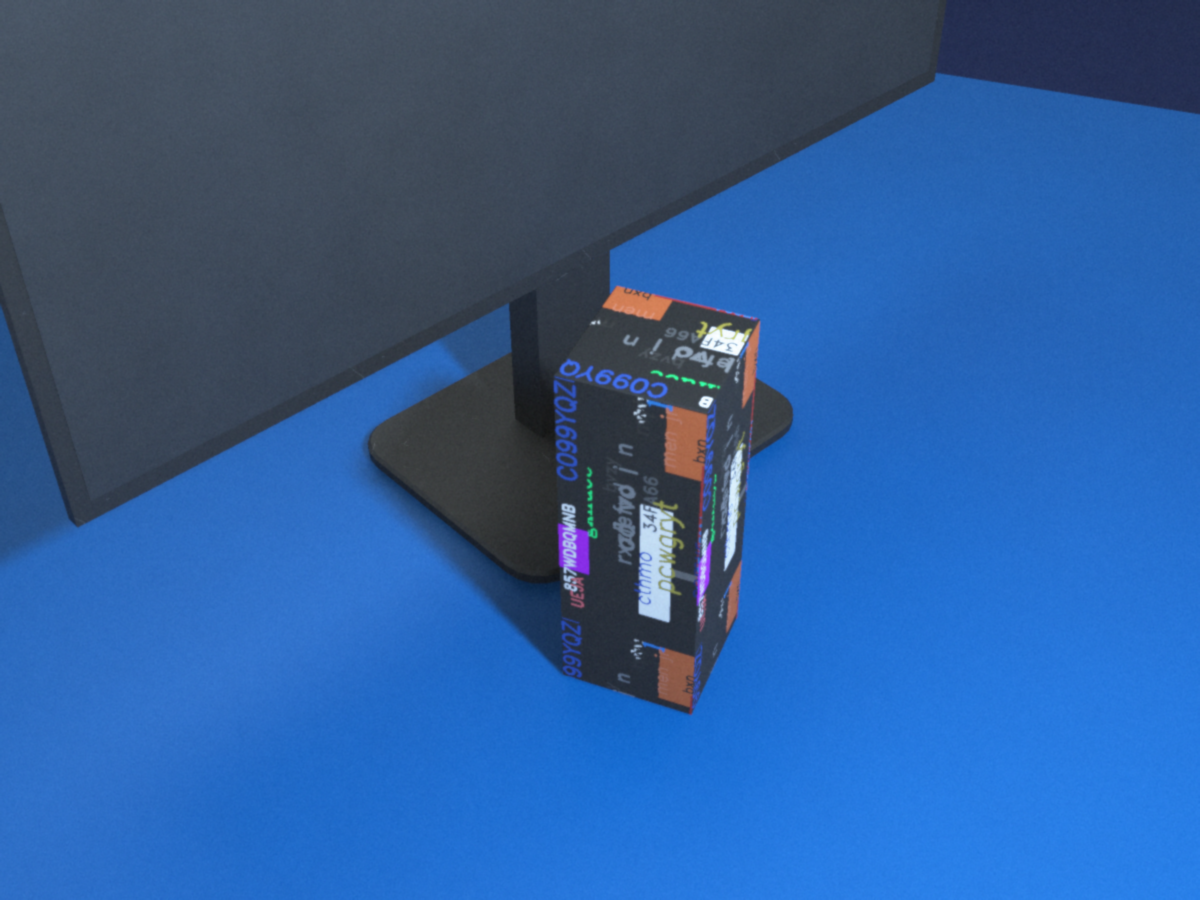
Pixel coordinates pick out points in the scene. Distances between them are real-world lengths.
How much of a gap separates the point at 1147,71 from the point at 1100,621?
2.744 meters

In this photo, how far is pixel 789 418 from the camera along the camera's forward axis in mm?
932

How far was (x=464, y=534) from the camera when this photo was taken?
86.3 cm

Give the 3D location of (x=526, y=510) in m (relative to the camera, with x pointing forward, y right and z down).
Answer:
(0.871, -0.041, 0.034)

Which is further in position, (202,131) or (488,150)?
(488,150)

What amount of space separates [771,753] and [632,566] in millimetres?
121

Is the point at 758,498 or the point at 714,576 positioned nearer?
the point at 714,576

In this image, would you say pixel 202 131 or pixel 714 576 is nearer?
pixel 202 131

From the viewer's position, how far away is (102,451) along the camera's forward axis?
26.82 inches

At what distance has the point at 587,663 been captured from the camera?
777mm

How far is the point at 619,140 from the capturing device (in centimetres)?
81.9

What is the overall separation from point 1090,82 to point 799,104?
2.540m

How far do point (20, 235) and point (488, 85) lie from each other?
0.235m

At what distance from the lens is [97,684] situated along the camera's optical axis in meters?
0.789

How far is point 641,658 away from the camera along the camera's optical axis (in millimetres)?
758

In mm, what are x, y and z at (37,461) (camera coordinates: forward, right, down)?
(920, -335, 7)

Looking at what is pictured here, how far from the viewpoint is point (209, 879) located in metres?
0.702

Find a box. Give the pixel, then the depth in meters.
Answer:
(653, 492), 0.684 meters
